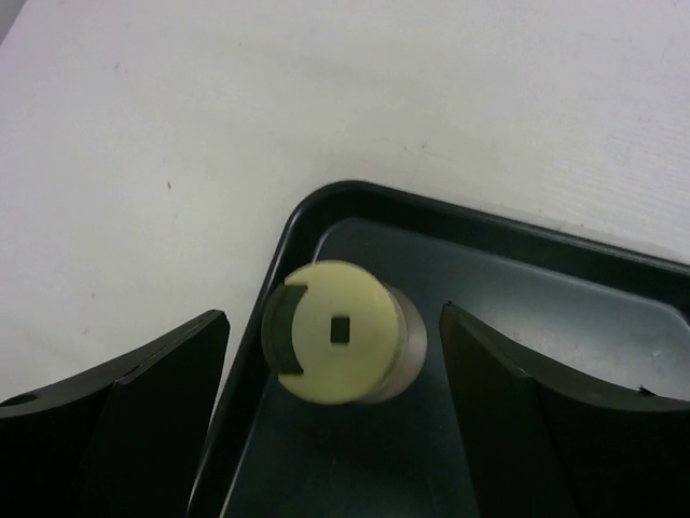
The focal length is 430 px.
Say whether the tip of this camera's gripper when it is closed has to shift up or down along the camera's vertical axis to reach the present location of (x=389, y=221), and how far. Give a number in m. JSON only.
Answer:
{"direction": "up", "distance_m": 0.044}

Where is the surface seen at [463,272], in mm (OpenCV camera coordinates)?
(66, 5, 242)

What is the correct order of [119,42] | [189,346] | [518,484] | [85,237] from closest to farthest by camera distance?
[518,484] < [189,346] < [85,237] < [119,42]

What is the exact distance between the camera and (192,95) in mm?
306

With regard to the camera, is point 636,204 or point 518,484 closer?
point 518,484

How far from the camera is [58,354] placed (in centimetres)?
28.0

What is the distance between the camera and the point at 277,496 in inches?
9.19

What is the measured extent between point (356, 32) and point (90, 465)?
0.298m

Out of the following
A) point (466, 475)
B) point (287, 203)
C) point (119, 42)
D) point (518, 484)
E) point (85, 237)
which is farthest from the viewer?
point (119, 42)

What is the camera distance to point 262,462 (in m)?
0.239

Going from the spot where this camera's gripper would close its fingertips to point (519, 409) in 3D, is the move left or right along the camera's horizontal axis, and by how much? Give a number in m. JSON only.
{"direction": "right", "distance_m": 0.038}

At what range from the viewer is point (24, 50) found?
350 mm

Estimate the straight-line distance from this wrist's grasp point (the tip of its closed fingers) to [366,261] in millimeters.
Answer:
108

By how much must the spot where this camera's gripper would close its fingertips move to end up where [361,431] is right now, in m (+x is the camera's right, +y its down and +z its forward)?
(0.013, 0.074, 0.084)

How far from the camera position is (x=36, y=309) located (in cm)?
29.1

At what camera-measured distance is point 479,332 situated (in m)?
0.114

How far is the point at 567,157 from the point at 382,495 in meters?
0.217

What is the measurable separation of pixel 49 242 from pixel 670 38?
1.400ft

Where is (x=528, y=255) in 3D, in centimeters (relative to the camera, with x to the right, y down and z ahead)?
(9.9, -0.4, 23.0)

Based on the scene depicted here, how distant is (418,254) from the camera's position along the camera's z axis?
0.249 m

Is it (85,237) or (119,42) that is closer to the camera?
(85,237)

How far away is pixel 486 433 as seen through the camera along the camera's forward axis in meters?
0.101

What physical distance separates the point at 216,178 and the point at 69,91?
0.158 meters

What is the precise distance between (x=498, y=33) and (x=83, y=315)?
0.331m

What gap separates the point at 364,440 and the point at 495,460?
5.84 inches

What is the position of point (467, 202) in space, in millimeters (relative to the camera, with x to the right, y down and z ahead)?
(71, -36, 251)

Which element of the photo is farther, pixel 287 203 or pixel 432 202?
pixel 287 203
